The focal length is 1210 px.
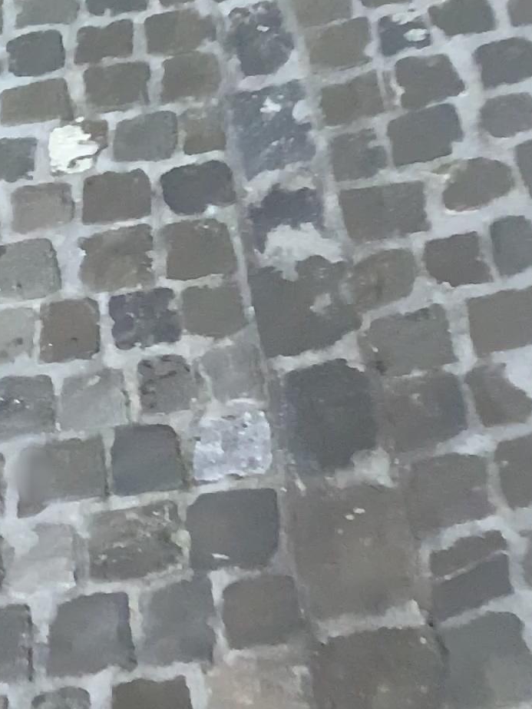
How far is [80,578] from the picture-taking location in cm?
131

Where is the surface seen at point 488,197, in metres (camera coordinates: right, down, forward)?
(0.28, -0.20, 1.52)

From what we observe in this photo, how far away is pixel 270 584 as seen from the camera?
1.28m

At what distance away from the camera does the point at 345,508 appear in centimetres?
132

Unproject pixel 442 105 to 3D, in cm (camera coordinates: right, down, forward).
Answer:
(24, -33, 163)

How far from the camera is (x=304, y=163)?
5.35ft

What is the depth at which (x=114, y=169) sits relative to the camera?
1678 mm

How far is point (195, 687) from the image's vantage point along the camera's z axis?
1.22m

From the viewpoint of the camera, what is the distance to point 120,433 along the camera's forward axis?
1416mm

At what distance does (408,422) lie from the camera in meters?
1.36

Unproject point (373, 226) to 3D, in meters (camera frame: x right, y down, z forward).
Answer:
(0.14, -0.16, 1.54)

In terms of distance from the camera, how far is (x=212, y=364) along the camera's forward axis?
146 centimetres
